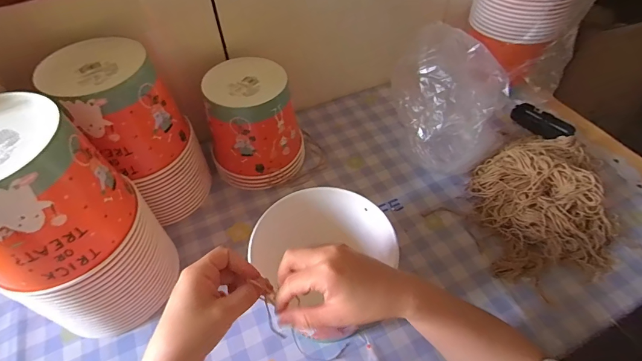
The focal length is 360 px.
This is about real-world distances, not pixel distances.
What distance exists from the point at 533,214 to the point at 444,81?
0.235m

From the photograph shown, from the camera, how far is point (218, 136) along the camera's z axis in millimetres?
548

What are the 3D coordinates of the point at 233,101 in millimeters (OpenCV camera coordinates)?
(-127, -115, 519)

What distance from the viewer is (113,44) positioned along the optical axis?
0.470m

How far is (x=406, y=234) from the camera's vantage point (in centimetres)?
54.7

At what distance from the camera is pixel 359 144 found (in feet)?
2.211

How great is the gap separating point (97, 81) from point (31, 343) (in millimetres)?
348

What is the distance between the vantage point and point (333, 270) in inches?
12.19

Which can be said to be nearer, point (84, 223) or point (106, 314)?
point (84, 223)

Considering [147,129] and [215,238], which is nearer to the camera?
[147,129]

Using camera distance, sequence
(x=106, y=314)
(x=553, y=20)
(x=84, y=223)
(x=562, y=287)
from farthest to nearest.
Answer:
(x=553, y=20), (x=562, y=287), (x=106, y=314), (x=84, y=223)

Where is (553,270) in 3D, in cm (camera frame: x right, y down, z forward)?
(33.0, 12.8, 50.4)

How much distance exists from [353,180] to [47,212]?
1.408ft

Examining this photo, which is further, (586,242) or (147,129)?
(586,242)

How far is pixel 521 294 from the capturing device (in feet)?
1.600

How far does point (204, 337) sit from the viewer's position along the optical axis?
0.282 metres

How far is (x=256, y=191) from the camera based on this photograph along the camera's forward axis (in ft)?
2.011

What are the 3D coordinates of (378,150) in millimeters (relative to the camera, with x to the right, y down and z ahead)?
(106, -55, 660)

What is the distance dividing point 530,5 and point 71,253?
0.753 metres

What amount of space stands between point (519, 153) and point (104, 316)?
62.1 centimetres

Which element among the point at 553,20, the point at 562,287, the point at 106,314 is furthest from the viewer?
the point at 553,20

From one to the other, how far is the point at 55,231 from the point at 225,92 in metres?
0.295

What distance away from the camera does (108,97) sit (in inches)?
16.94
